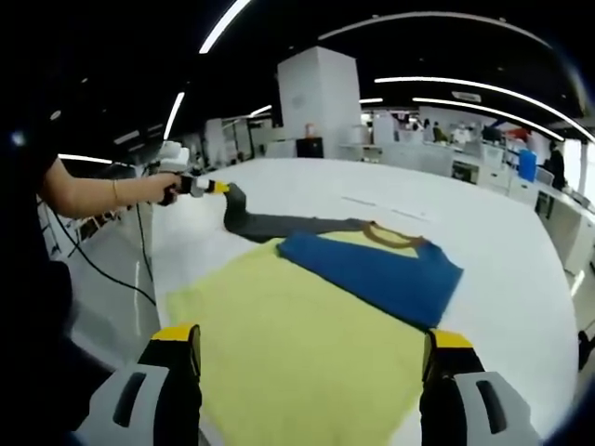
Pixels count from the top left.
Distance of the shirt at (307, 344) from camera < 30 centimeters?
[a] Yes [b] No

a

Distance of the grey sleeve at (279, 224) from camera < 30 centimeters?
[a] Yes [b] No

b

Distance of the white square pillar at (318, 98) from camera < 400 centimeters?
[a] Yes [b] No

a

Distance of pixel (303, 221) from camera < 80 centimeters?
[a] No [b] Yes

b

